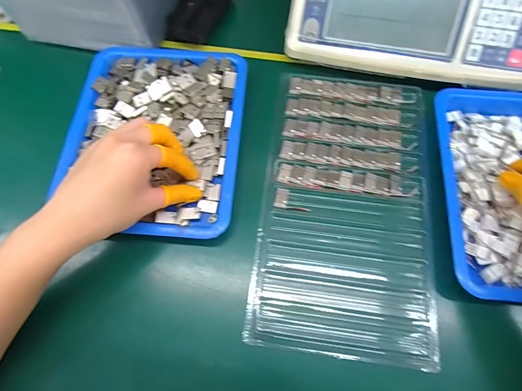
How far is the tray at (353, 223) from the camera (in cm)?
32.0
